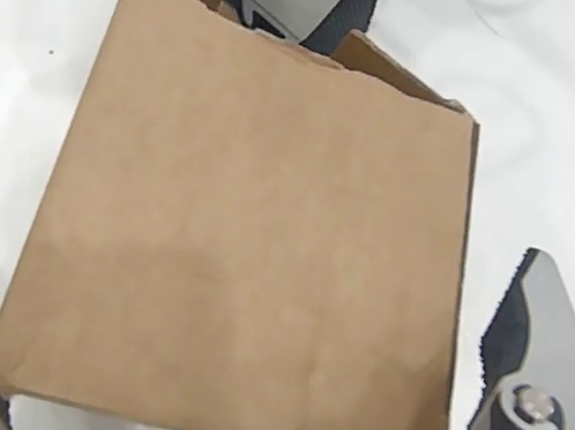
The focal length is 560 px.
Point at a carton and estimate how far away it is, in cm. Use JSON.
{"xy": [246, 253], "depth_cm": 9.9}
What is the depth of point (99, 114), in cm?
10.1
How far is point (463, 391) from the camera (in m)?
0.194
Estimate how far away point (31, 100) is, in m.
0.178
